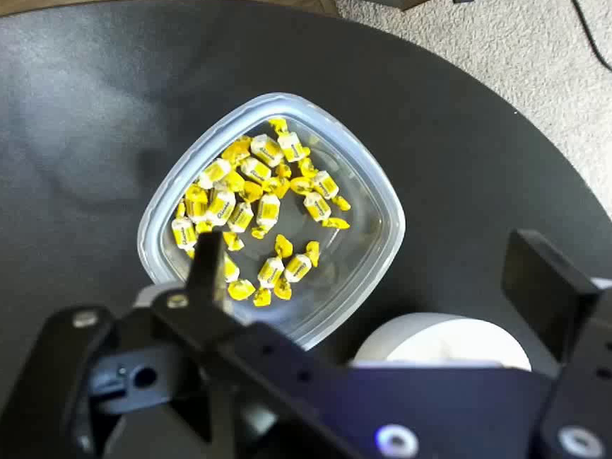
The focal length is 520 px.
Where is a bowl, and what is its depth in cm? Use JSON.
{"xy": [391, 337], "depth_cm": 43.3}
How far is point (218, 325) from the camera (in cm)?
10.6
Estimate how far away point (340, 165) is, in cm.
41.2
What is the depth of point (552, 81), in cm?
126.1
